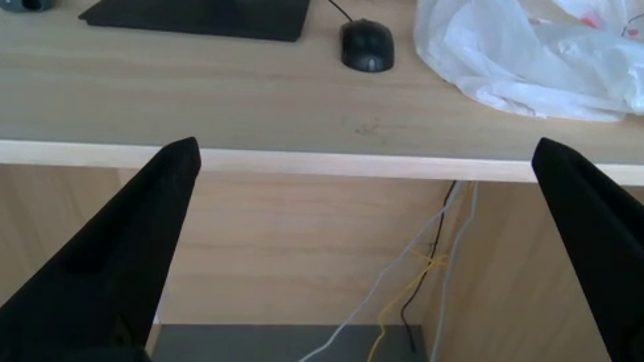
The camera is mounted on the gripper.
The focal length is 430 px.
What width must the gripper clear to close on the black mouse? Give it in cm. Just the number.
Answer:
5.0
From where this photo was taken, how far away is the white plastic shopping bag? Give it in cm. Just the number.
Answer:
32.9
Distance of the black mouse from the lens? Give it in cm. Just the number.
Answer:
40.3
